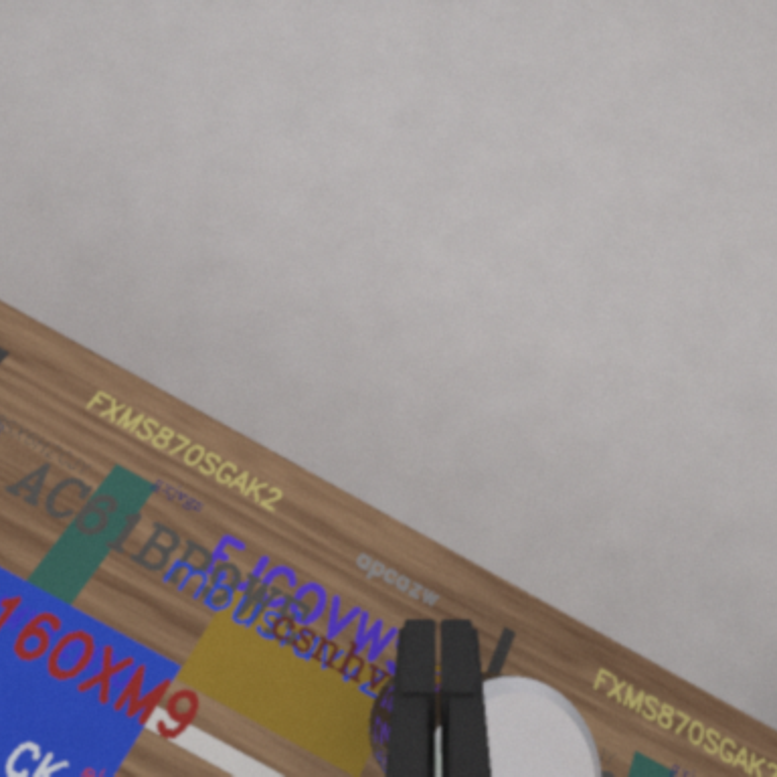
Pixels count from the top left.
### Along the gripper's pointing direction, would the spot at pixel (367, 561) lie beyond a 80 mm advance?
[a] Yes
[b] No
[a]

### What's the left-right separation from the fingertips to the can?
[a] left: 23 mm
[b] right: 23 mm
[b]

### Given the wrist camera frame, should the end effector be moved up or down to point directly at the can?
[a] down
[b] up
[a]

### Forward gap along the tool axis between gripper tips and the can?
[a] 54 mm
[b] 30 mm
[a]

### Should the hand be moved left or right to match up with the spot at pixel (377, 595)?
[a] right
[b] left
[b]

### What's the left-right separation from the fingertips to the spot at pixel (539, 640)?
[a] right: 53 mm
[b] left: 53 mm
[a]

### Given the gripper's current pointing direction, how far ahead of the fingertips is the spot at pixel (539, 640)?
[a] 182 mm
[b] 83 mm
[c] 123 mm
[d] 56 mm
[a]

### For alignment with the spot at pixel (367, 561), is a rightward move of the end effector required?
[a] Yes
[b] No
[b]

